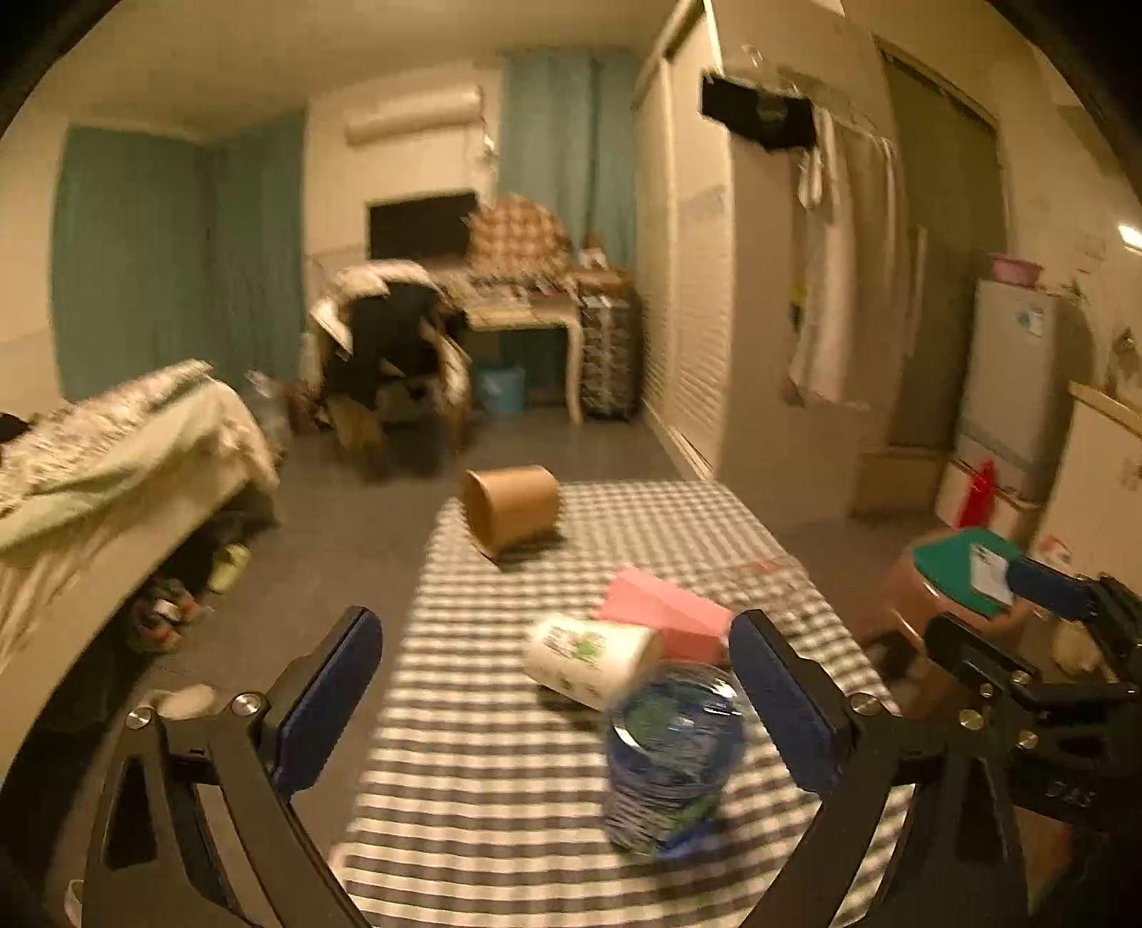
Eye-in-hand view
Prompt: How wide is the brown paper cup at (511, 509) where the fingers would close on it in centimetres?
Response: 11.0

Prompt: Say how far the white printed cup at (589, 661) is from the brown paper cup at (511, 509). In centimetres, please.
Response: 21.1

Prompt: Which of these two is further from the camera: the brown paper cup at (511, 509), the white printed cup at (589, 661)?
Response: brown paper cup

Prompt: Depth to the checked table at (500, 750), please. In centimetres, please.
Response: 25.3

